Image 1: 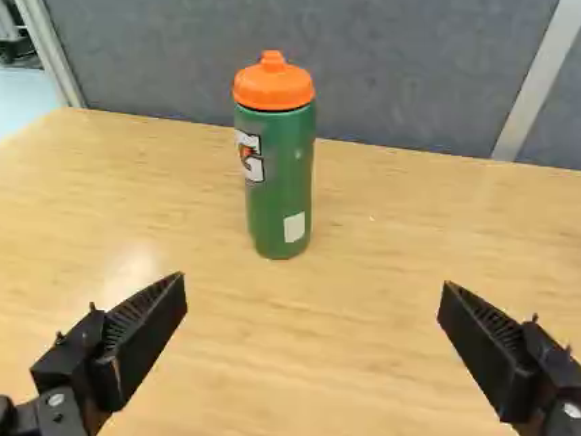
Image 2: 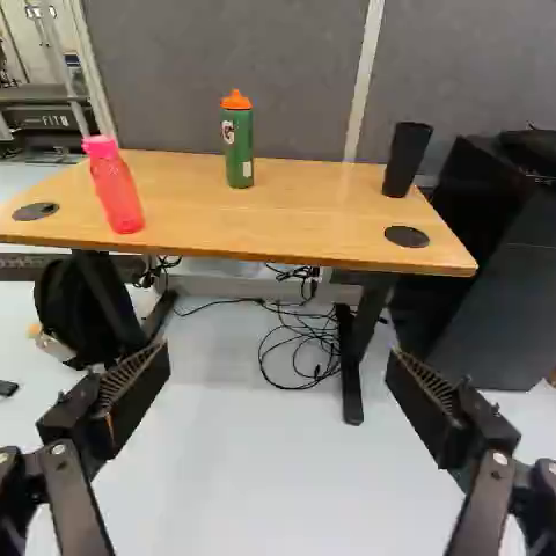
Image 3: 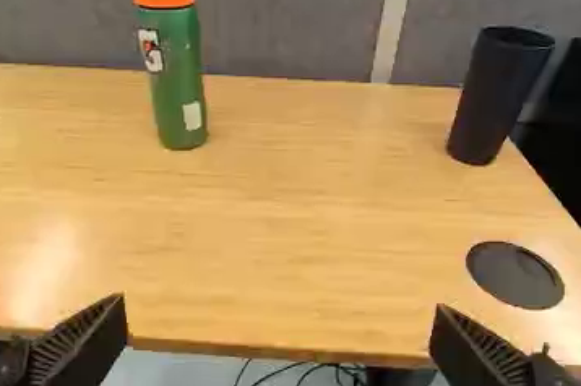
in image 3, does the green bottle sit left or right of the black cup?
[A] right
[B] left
B
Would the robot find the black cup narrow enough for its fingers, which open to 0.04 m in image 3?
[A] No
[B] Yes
A
